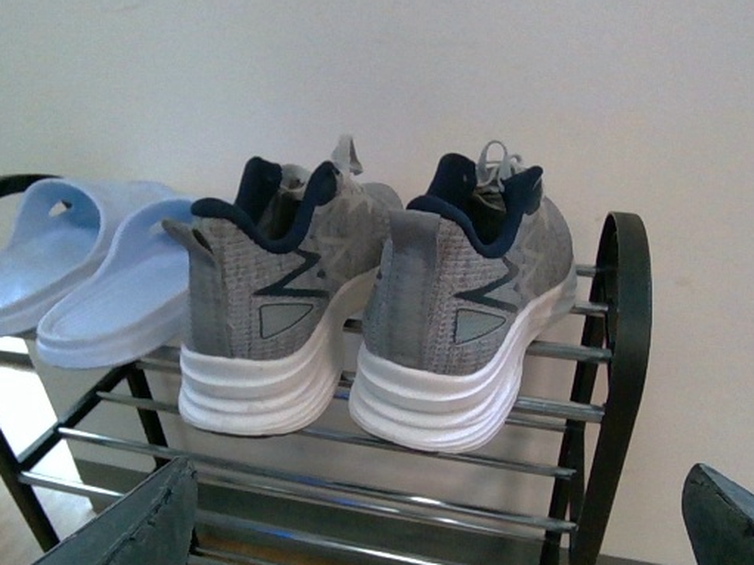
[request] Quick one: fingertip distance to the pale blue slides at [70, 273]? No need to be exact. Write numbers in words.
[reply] thirty-nine centimetres
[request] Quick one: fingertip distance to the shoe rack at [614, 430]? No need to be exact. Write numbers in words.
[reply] twenty-two centimetres
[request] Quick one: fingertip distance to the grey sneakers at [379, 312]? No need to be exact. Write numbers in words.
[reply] twenty centimetres
